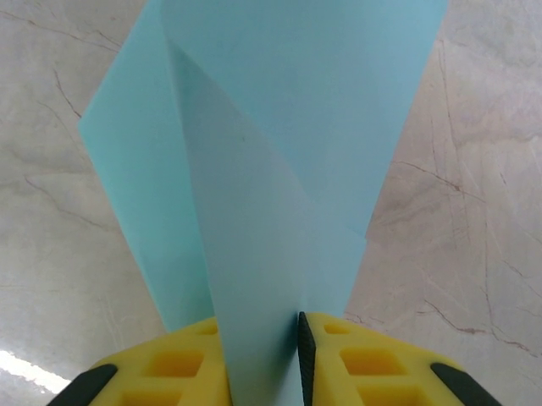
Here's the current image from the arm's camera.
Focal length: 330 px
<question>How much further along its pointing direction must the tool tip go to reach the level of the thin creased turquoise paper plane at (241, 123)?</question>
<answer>3.7 cm</answer>
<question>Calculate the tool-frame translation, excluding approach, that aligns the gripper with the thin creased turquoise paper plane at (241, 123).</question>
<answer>1.0 cm left and 4.9 cm up</answer>
